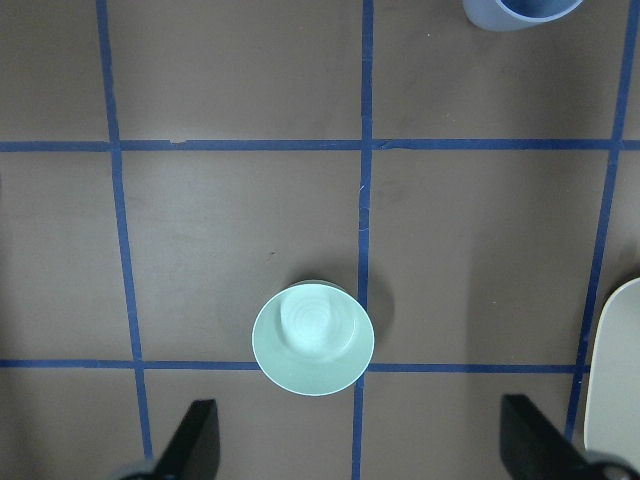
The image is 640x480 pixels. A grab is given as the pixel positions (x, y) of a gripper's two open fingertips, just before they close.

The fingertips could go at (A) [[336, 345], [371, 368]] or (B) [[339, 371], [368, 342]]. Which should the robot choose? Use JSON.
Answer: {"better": "A", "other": "too_narrow"}

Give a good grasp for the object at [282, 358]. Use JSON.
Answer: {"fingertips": [[346, 335], [381, 338]]}

